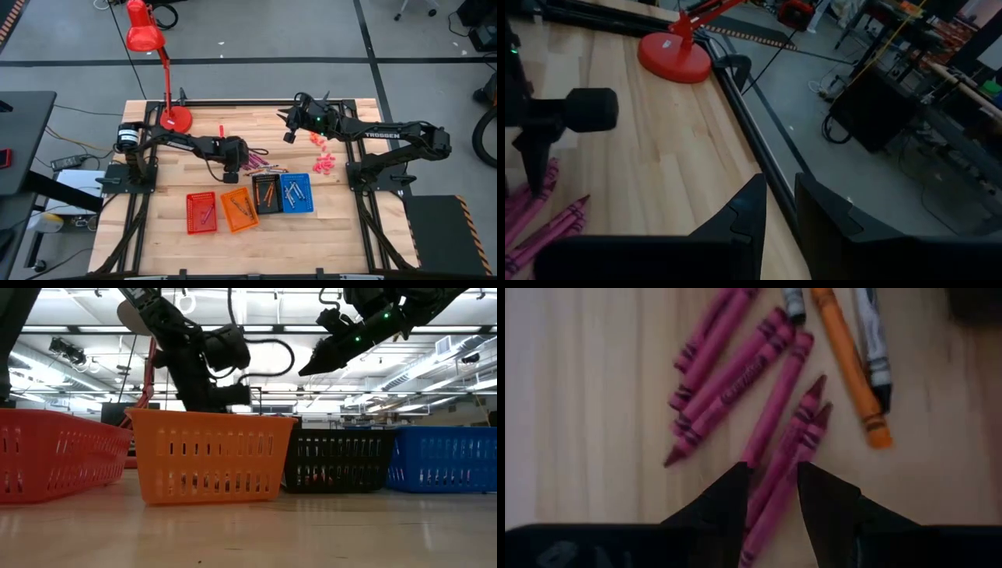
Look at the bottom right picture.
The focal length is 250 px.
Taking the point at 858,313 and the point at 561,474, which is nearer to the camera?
the point at 858,313

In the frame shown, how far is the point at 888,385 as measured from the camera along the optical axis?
0.11m

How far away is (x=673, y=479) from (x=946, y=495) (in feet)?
0.41

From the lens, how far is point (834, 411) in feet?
0.38

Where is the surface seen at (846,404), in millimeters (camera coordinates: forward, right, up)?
(116, 43, 12)

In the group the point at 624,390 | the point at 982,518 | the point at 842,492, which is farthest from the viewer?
the point at 624,390

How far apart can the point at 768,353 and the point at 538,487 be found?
0.15 m

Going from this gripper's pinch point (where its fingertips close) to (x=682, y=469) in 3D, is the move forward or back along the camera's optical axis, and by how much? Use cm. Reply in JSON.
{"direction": "forward", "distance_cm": 1.9}

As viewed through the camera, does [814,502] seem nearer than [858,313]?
Yes

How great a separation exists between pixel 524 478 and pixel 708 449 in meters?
0.11

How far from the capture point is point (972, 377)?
108 mm

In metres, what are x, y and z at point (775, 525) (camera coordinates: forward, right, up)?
(0.114, 0.009, -0.043)

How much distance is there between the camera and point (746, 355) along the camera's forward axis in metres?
0.12

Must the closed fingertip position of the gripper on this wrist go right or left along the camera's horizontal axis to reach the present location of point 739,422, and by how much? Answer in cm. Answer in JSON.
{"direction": "left", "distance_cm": 1.8}

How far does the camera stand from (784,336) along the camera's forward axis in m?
0.12

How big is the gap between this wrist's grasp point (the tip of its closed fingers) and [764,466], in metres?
0.01

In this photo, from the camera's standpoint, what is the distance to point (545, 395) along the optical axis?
0.480 ft

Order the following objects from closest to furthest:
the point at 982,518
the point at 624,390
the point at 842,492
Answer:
the point at 842,492
the point at 982,518
the point at 624,390

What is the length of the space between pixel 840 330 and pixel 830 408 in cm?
3.6

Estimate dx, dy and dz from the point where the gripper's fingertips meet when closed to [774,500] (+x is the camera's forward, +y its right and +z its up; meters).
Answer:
(0.004, -0.001, -0.013)

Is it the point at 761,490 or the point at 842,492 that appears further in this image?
the point at 761,490

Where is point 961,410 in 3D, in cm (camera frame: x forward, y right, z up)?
(10.8, 9.0, 0.9)

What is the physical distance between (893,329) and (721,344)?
0.08 m

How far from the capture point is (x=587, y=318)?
145 mm

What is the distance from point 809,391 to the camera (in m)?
0.12

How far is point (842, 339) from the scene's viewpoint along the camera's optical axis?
0.11 metres
